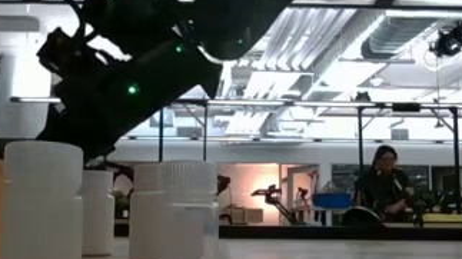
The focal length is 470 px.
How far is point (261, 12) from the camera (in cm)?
42.1
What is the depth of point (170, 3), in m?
0.43
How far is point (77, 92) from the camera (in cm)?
35.1
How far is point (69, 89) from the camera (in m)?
0.35
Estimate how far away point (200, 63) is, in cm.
44.4
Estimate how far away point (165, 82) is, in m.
0.43
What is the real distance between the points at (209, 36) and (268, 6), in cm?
5.9
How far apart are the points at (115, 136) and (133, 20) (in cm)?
14.2
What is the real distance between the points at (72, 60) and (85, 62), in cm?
1.4
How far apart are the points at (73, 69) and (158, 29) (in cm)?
9.7
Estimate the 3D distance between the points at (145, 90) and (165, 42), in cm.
5.3
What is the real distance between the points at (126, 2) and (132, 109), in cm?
10.6
